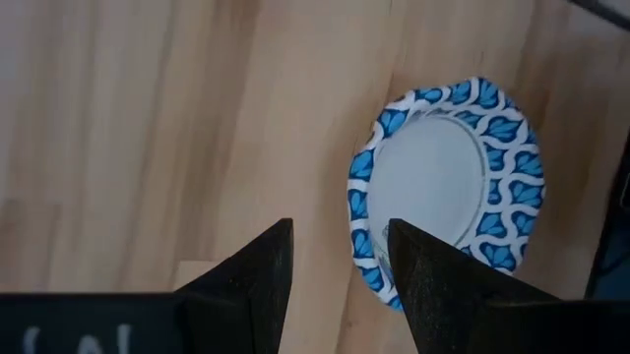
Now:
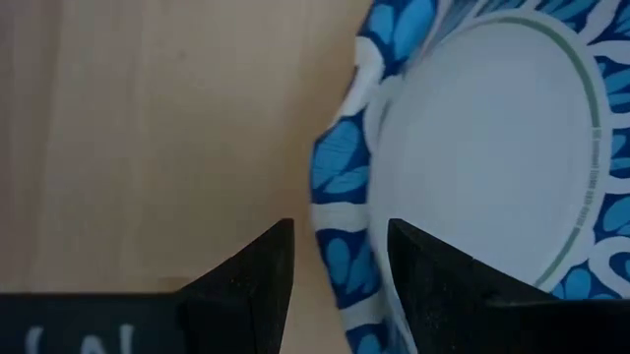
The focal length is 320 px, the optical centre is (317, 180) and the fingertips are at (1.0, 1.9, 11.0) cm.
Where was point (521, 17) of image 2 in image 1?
[448, 118]
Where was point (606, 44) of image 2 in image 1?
[487, 137]
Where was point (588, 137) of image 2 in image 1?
[477, 181]
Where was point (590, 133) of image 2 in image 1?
[479, 179]
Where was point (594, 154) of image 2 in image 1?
[481, 191]
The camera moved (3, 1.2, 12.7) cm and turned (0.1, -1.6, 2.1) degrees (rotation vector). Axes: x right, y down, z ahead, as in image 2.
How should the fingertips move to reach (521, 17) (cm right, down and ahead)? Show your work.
Same point in image 1: (448, 118)
Lens distortion: small
Corrected for the turn = (448, 118) rotated by (-0.1, 1.6, -2.1) degrees = (456, 113)
Shift in y = 113 - 17 = 96 px
Pixels from centre = 113 - 180 = -67 px
Depth = (focal length · move down - pixels from centre · move ahead) / shift = (320 · 1.2 - (-67) · 12.7) / 96 = (384 - (-850.9)) / 96 = 1234.9 / 96 = 12.9 cm
Right of the camera ≈ 8.4 cm
Down from the camera ≈ -6.7 cm
From the fingertips = (right, down, depth) - fingertips = (8.4, -6.7, 12.9) - (1.0, 1.9, 11.0) = (7.4, -8.6, 1.9) cm
Between the fingers? no
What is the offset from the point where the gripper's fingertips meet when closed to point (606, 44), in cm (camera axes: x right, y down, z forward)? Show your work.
Same point in image 1: (487, 137)
Lens distortion: small
Corrected for the turn = (487, 137) rotated by (-0.1, 1.6, -2.1) degrees = (497, 130)
Shift in x = 497 - 606 = -109 px
Pixels from centre = 497 - 317 = 180 px
Depth = (focal length · move right - pixels from centre · move ahead) / shift = (320 · 3 - 180 · 12.7) / (-109) = (960 - 2286) / (-109) = -1326 / (-109) = 12.2 cm
Right of the camera ≈ 11.2 cm
Down from the camera ≈ -5.2 cm
From the fingertips = (right, down, depth) - fingertips = (11.2, -5.2, 12.2) - (1.0, 1.9, 11.0) = (10.2, -7.1, 1.2) cm
Between the fingers? no
